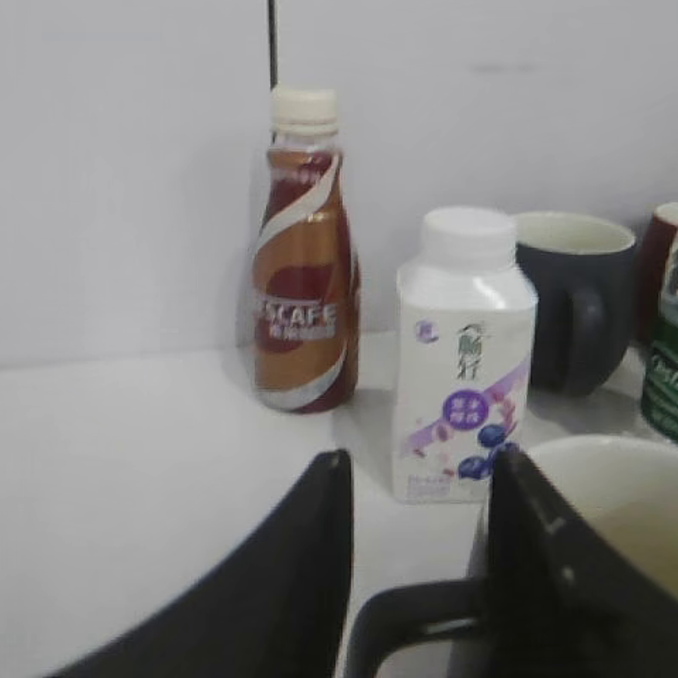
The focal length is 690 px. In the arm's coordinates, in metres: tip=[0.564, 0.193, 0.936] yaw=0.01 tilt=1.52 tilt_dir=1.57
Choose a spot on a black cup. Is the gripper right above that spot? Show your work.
Black cup: at (549, 313)
Spot straight below the gripper: below the picture
Gap right in the picture ≈ 0.077 m
Gap up in the picture ≈ 0.240 m
Picture right, in the arm's axes = (cos(yaw), sin(yaw)) = (cos(0.01), sin(0.01)) = (1.000, 0.010)
Picture up, in the arm's axes = (-sin(yaw), cos(yaw)) = (-0.010, 1.000)
Move = gap right × picture right + gap up × picture up = 0.077 × (1.000, 0.010) + 0.240 × (-0.010, 1.000) = (0.075, 0.241) m
Target = tip + move = (0.564, 0.193) + (0.075, 0.241) = (0.639, 0.434) m
Length of the move = √(0.075² + 0.241²) = 0.252 m
Lined up (within 0.02 m)? 0.252 ≥ 0.02, so no
